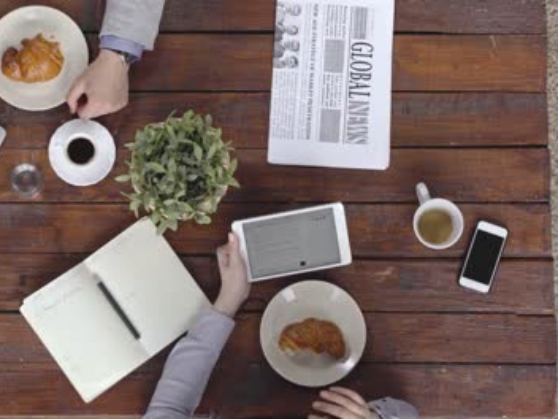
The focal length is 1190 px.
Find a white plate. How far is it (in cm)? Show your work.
Location: (30, 29)
Edge pixels: (16, 107), (53, 8)
Apparent size = sqrt((53 - 16)**2 + (107 - 8)**2) = 106 px
Real size ~ 18.6 cm
Depth = focal length * real size / apparent size = 1190 * 18.6 / 106 = 208.8 cm
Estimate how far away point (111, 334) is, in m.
2.094
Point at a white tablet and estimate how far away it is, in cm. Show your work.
Location: (294, 242)
Edge pixels: (241, 249), (347, 235)
Apparent size = sqrt((347 - 241)**2 + (249 - 235)**2) = 107 px
Real size ~ 18.8 cm
Depth = focal length * real size / apparent size = 1190 * 18.8 / 107 = 209.1 cm
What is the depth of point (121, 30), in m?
2.071
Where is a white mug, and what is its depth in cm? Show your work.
Location: (441, 207)
Edge pixels: (417, 184), (454, 243)
Apparent size = sqrt((454 - 417)**2 + (243 - 184)**2) = 70 px
Real size ~ 12.1 cm
Depth = focal length * real size / apparent size = 1190 * 12.1 / 70 = 205.7 cm
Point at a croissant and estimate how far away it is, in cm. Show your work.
Location: (313, 338)
Edge pixels: (281, 334), (343, 342)
Apparent size = sqrt((343 - 281)**2 + (342 - 334)**2) = 63 px
Real size ~ 10.9 cm
Depth = focal length * real size / apparent size = 1190 * 10.9 / 63 = 205.9 cm
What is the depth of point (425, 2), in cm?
215.5
